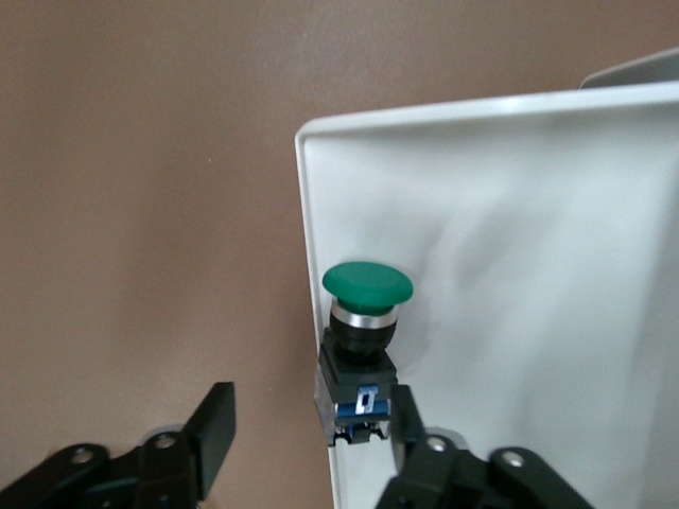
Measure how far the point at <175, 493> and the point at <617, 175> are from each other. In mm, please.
199
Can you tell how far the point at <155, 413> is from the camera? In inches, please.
13.3
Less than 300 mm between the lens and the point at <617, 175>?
Yes
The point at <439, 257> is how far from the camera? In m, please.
0.196
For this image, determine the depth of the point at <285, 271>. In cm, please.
29.1
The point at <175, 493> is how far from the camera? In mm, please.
88
